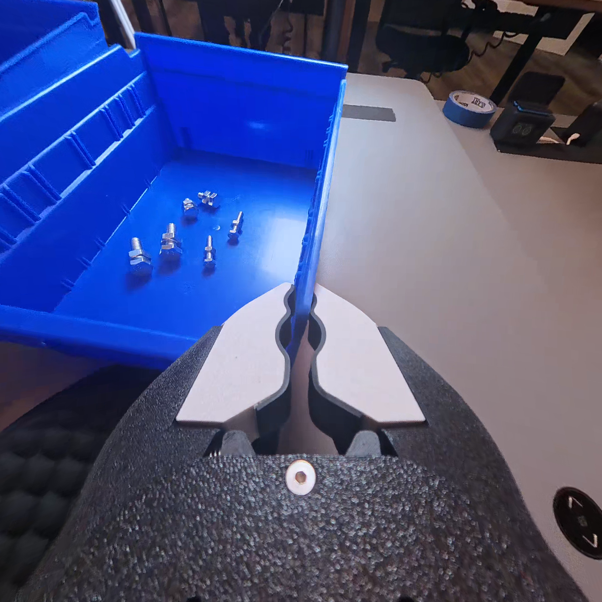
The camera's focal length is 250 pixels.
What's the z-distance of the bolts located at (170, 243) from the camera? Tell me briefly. The distance from the camera to the bolts located at (170, 243) is 223 mm.
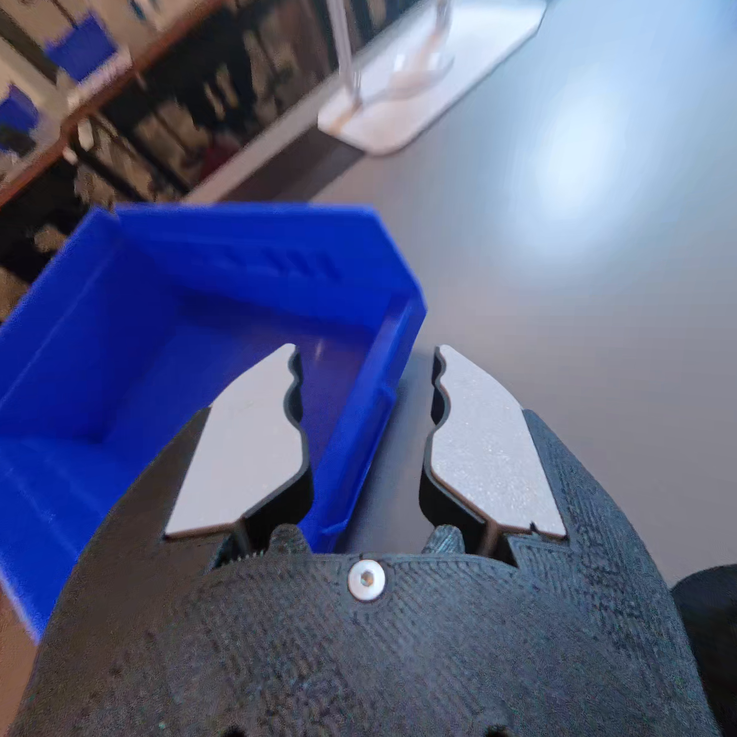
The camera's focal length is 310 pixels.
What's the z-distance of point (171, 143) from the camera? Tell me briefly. The distance from the camera to point (171, 143) is 2494 mm.
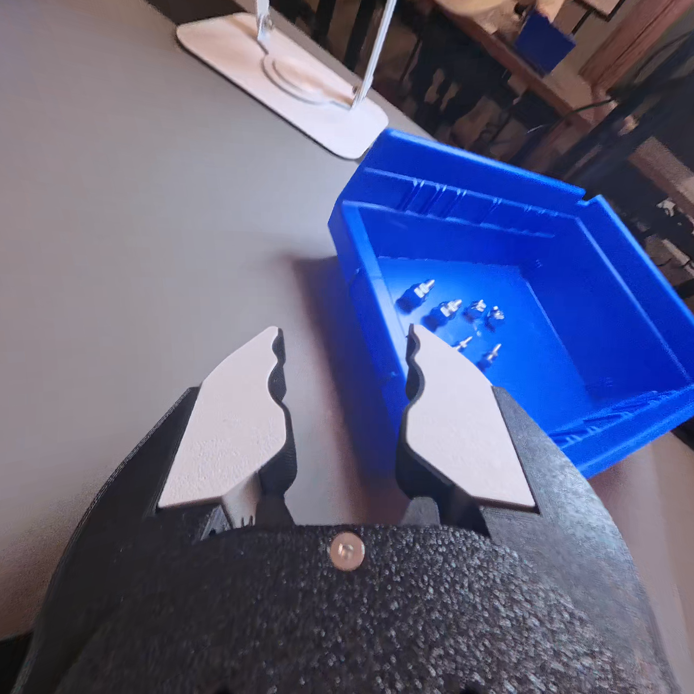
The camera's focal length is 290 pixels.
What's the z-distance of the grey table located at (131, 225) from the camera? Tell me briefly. The distance from the camera to the grey table located at (131, 225) is 199 mm.
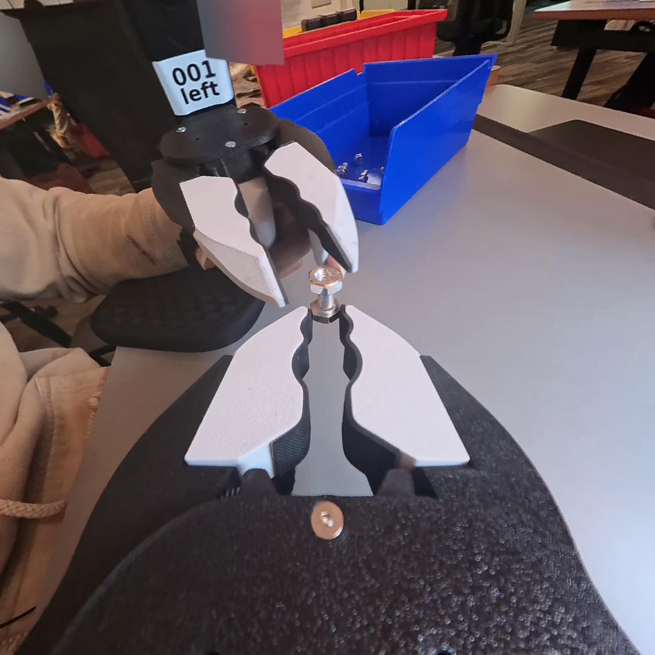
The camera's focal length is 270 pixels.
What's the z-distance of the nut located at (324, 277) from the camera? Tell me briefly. The distance from the camera to the nut located at (324, 277) is 121 mm.
